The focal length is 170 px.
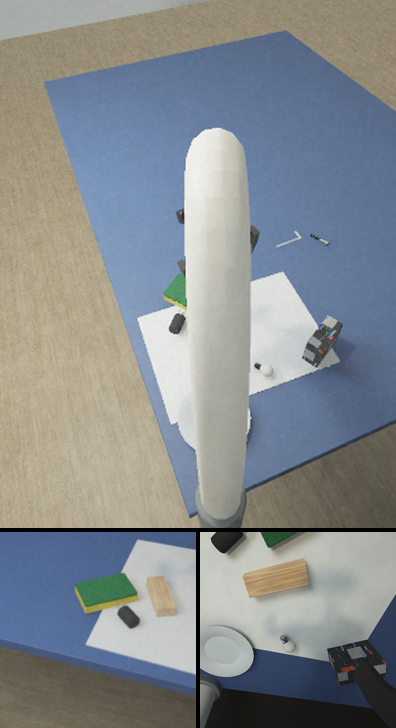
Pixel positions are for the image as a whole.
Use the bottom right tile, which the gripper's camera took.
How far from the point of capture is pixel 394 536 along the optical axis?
0.281 m

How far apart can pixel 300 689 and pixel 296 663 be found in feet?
0.307

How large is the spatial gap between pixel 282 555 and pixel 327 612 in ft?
0.441

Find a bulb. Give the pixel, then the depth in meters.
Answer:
(287, 644), 0.342 meters

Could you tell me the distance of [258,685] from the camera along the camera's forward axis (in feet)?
1.421

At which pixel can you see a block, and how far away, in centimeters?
(276, 578), 26.7 centimeters

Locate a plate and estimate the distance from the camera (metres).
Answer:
(221, 651), 0.354 metres

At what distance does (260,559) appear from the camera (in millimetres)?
270

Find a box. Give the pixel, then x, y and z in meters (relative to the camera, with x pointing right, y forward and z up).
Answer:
(350, 659), at (0.100, 0.344, -0.056)

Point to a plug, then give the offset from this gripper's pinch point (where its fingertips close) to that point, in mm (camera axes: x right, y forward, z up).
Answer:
(225, 540), offset (-88, 113, 153)

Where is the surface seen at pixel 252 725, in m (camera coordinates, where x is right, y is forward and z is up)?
(-0.154, 0.554, -0.327)

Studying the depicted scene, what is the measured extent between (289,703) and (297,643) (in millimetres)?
404

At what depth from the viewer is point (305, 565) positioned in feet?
0.860

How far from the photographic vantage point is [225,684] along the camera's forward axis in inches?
16.50

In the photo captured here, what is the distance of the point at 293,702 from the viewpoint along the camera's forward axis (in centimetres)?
68.1

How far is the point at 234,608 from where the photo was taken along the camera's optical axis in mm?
309

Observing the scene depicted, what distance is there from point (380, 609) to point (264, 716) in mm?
513

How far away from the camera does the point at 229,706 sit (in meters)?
0.583

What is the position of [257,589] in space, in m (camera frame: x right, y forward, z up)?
(-0.067, 0.272, 0.067)
